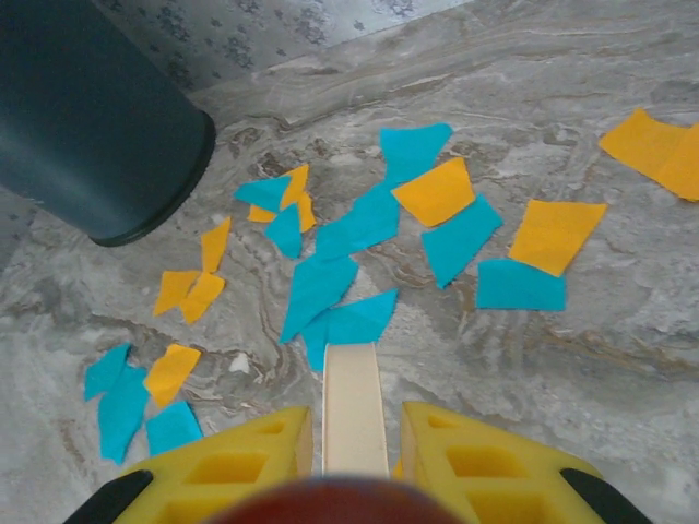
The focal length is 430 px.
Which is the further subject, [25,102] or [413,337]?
[25,102]

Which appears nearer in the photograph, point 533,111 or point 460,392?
point 460,392

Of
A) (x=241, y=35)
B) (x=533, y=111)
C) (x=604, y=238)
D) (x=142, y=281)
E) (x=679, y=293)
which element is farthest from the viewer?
(x=241, y=35)

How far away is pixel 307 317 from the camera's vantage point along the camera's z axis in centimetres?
35.6

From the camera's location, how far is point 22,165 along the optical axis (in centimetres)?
42.6

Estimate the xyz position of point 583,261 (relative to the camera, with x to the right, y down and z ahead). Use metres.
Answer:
(0.154, -0.001, 0.280)

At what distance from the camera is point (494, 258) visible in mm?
309

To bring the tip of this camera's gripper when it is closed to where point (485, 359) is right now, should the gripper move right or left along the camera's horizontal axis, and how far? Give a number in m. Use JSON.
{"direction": "right", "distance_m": 0.087}

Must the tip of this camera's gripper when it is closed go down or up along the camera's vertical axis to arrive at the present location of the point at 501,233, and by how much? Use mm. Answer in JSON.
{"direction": "up", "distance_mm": 57}

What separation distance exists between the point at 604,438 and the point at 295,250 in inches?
10.88

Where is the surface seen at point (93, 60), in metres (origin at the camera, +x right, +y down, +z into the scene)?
(-0.258, -0.202, 0.423)

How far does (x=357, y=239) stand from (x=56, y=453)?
14.35 inches

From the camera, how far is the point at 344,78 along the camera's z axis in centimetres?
49.8

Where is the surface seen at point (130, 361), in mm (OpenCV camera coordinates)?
(-224, 101, 430)

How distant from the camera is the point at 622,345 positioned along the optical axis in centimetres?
24.8

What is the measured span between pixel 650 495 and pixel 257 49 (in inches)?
23.71

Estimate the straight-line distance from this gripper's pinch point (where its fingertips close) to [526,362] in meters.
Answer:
0.207

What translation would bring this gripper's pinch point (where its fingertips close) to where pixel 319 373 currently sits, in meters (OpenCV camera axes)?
(-0.025, 0.050, 0.235)

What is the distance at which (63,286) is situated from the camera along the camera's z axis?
0.557 metres

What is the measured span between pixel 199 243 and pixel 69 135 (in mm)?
163

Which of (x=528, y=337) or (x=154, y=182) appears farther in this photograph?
(x=154, y=182)

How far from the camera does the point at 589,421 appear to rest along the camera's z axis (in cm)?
23.8

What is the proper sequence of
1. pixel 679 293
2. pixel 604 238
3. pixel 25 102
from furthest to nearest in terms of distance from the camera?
pixel 25 102
pixel 604 238
pixel 679 293

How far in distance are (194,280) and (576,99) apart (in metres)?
0.390

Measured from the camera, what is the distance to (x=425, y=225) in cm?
34.8

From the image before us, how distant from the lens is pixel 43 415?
0.451 meters

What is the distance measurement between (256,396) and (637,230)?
30.1cm
